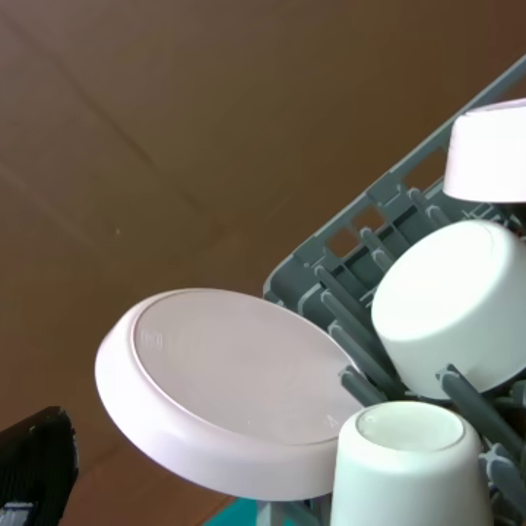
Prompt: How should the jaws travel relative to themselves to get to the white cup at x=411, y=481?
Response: 4.0 cm to the right; 7.1 cm down; 5.0 cm forward

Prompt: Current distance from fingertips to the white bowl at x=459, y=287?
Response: 18.6 cm

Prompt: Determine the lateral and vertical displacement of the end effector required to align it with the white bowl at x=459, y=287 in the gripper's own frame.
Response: 8.6 cm to the right; 4.8 cm down

